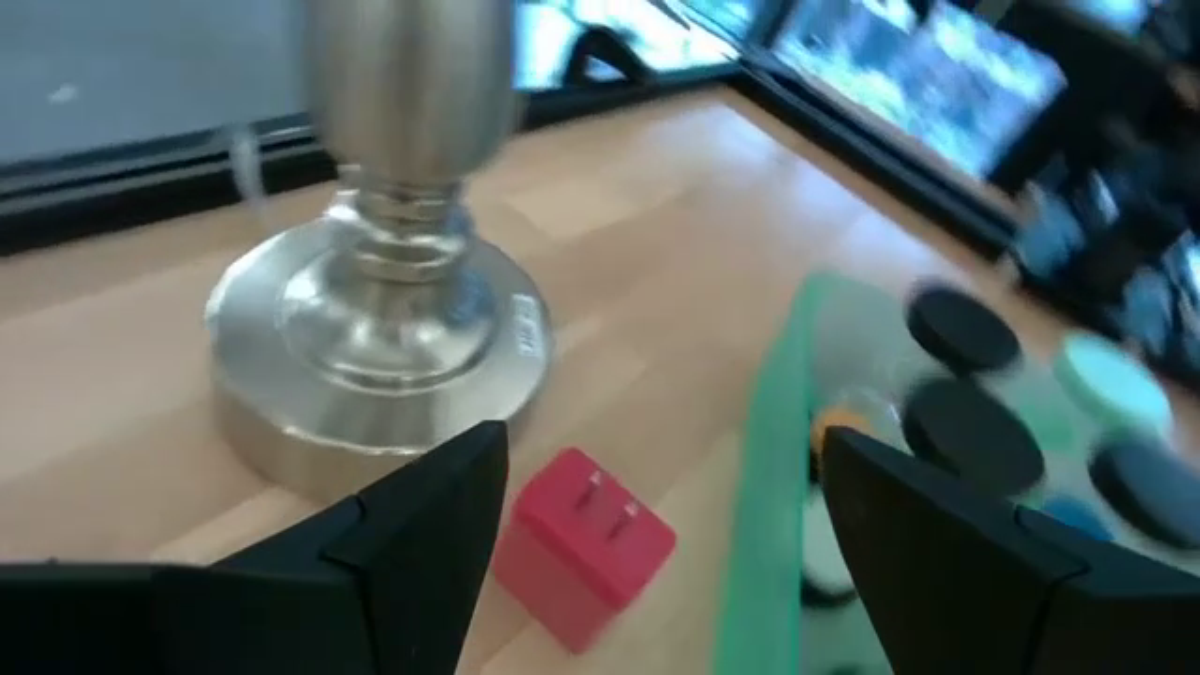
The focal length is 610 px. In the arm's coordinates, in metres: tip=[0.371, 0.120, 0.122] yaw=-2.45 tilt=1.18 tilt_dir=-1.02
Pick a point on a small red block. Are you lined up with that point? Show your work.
Small red block: at (584, 546)
Going straight down, the gripper lands: below the image
Gap right in the image ~ 0.008 m
Gap up in the image ~ 0.019 m
Image right, in the arm's axes = (cos(yaw), sin(yaw)) = (cos(-2.45), sin(-2.45)) = (-0.770, -0.638)
Image up, in the arm's axes = (-sin(yaw), cos(yaw)) = (0.638, -0.770)
Move = gap right * image right + gap up * image up = 0.008 * (-0.770, -0.638) + 0.019 * (0.638, -0.770) = (0.006, -0.020) m
Goal = tip + move = (0.371, 0.120) + (0.006, -0.020) = (0.377, 0.100) m
Distance to move = sqrt(0.006**2 + (-0.020)**2) = 0.021 m
Lined up (within 0.02 m)? 0.021 >= 0.02, so no
